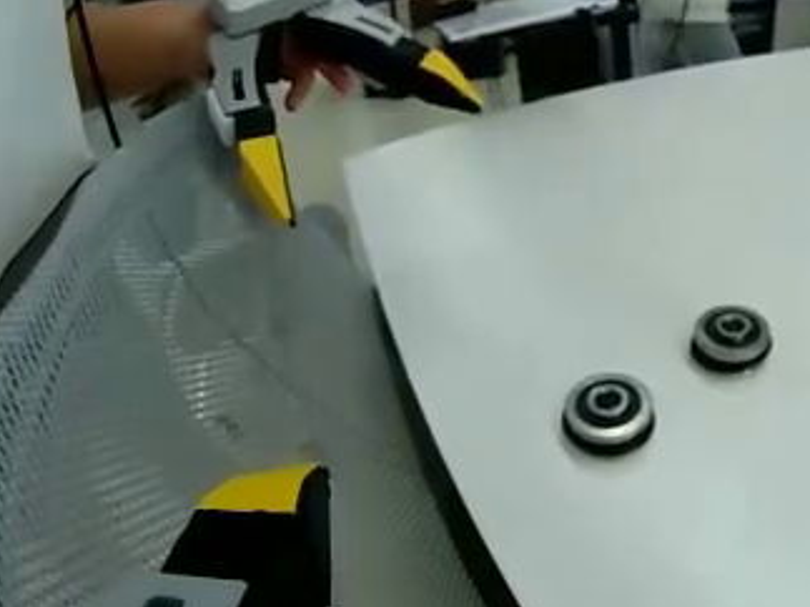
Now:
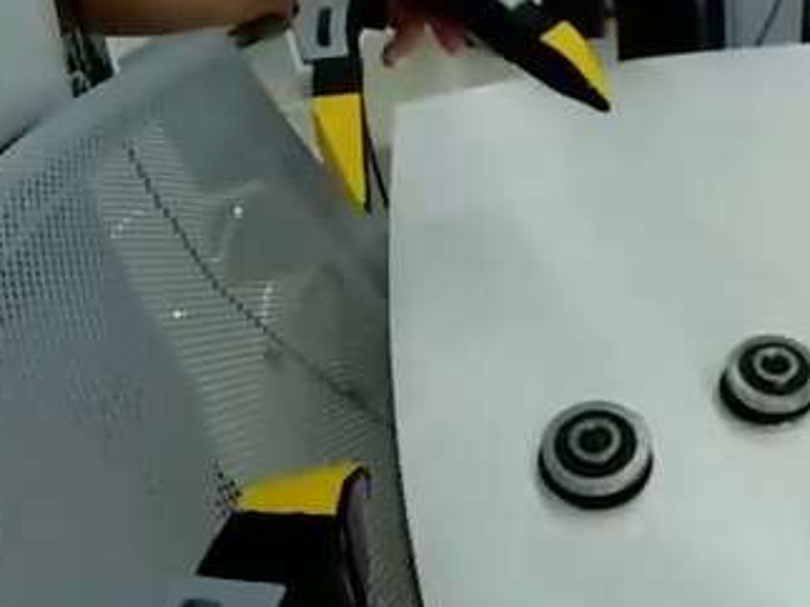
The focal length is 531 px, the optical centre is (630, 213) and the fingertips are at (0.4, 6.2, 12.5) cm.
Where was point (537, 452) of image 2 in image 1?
[561, 415]
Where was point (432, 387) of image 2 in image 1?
[451, 382]
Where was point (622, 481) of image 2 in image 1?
[633, 430]
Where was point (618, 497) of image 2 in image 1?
[632, 444]
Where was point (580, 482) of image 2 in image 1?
[600, 434]
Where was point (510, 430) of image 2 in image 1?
[531, 400]
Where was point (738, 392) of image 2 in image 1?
[706, 349]
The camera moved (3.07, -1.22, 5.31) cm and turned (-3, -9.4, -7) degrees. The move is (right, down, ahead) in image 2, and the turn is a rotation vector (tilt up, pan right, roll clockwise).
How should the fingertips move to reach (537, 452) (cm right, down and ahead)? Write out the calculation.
Same point in image 1: (561, 415)
Lens distortion: significant, but it mostly cancels in the depth
Corrected for the turn = (561, 415) rotated by (3, 9.4, 7) degrees = (627, 377)
Disparity in x = 627 - 537 = 90 px
Pixels from centre = 627 - 630 = -3 px
Depth = (focal length * move right - pixels from centre * move ahead) / disparity = (531 * 3.07 - (-3) * 5.31) / 90 = (1630.17 - (-15.93)) / 90 = 1646.1 / 90 = 18.3 cm
Right of the camera ~ -3.5 cm
Down from the camera ~ 9.0 cm
From the fingertips = (right, down, depth) - fingertips = (-3.5, 9.0, 18.3) - (0.4, 6.2, 12.5) = (-3.9, 2.8, 5.8) cm
Between the fingers? no
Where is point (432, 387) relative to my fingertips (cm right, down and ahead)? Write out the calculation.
Same point in image 1: (451, 382)
Lens distortion: significant, but it mostly cancels in the depth
Corrected for the turn = (451, 382) rotated by (3, 9.4, 7) degrees = (529, 329)
Disparity in x = 529 - 432 = 97 px
Pixels from centre = 529 - 630 = -101 px
Depth = (focal length * move right - pixels from centre * move ahead) / disparity = (531 * 3.07 - (-101) * 5.31) / 97 = (1630.17 - (-536.31)) / 97 = 2166.48 / 97 = 22.3 cm
Right of the camera ~ -9.2 cm
Down from the camera ~ 8.0 cm
From the fingertips = (right, down, depth) - fingertips = (-9.2, 8.0, 22.3) - (0.4, 6.2, 12.5) = (-9.6, 1.8, 9.8) cm
Between the fingers? no
